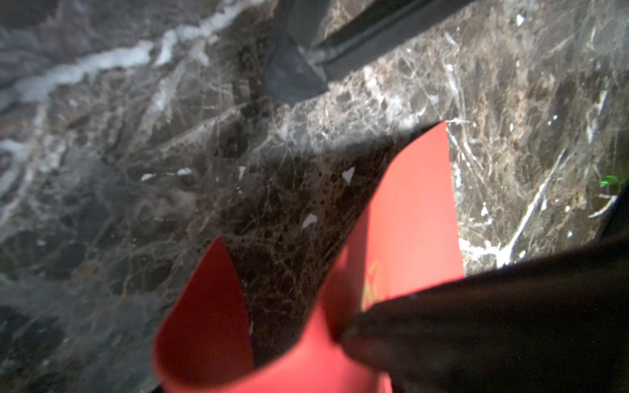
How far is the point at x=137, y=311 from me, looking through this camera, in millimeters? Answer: 82 millimeters
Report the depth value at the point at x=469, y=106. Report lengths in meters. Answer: 0.132 meters
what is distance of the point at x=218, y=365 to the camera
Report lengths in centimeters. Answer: 6.6 centimeters
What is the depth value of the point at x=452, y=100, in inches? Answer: 5.0 inches
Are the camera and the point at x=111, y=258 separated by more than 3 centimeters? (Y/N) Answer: Y
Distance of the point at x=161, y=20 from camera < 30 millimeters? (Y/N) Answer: N
